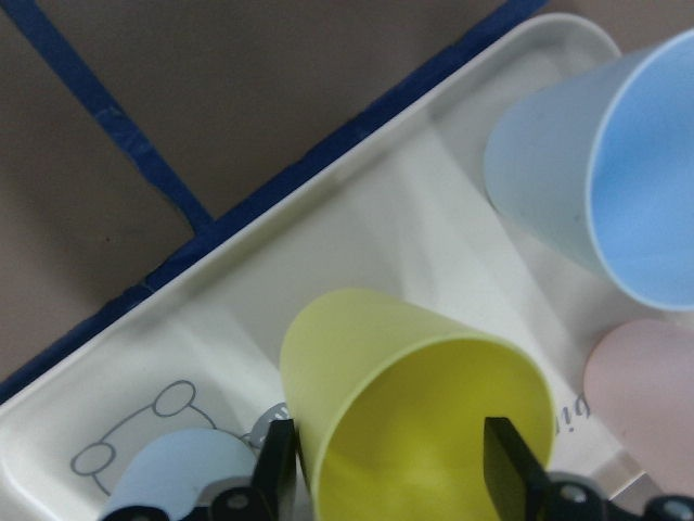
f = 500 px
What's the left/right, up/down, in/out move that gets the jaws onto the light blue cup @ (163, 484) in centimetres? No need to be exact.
left by 7 / down by 2 / forward by 0
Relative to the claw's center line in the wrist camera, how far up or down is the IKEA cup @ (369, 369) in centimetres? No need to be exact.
up by 3
